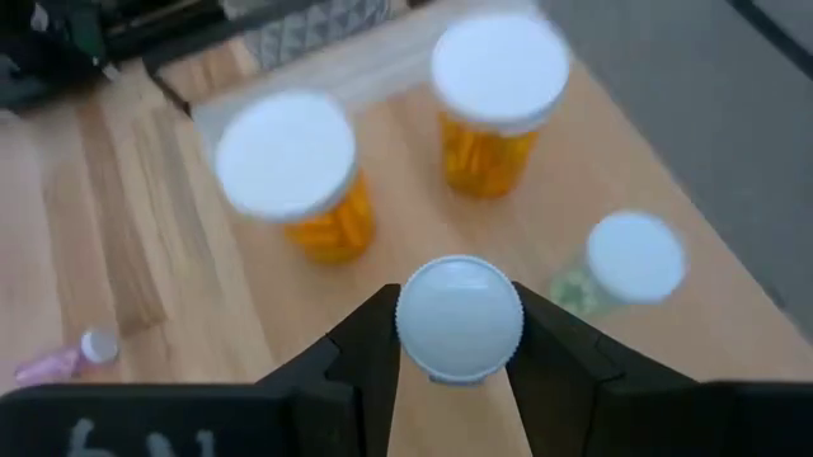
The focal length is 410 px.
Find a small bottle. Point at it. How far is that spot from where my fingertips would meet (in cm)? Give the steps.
Where the fingertips would meet: at (454, 299), depth ≈ 10.9 cm
Small bottle: at (459, 316), depth ≈ 8.5 cm
Ahead = object depth − fingertip depth = 8.5 − 10.9 = -2.4 cm
Right of the fingertips ≈ -0.1 cm
Down from the fingertips ≈ 0.0 cm
Straight-line distance = √(ahead² + right² + down²) = √((-2.4)² + (-0.1)² + 0.0²) = 2.4 cm
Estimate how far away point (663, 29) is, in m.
1.132
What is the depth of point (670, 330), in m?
0.159
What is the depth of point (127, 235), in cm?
35.8
